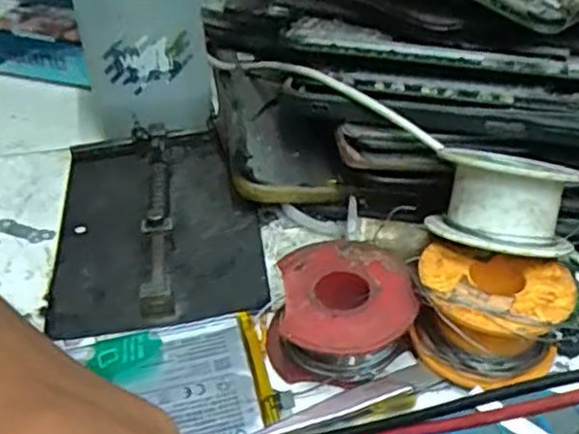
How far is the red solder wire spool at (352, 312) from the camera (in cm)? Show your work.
Edges: (273, 317), (417, 316)
Actual size: about 5.0 cm
Apparent size = sqrt((417 - 273)^2 + (317 - 316)^2) = 144 px
Focal length: about 710 px
Depth = focal length * actual size / apparent size = 710 * 5.0 / 144 = 24.7 cm
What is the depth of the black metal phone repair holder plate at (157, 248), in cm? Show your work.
Edges: (46, 294), (269, 293)
Actual size: about 9.1 cm
Apparent size = sqrt((269 - 46)^2 + (294 - 293)^2) = 223 px
Depth = focal length * actual size / apparent size = 710 * 9.1 / 223 = 29.0 cm
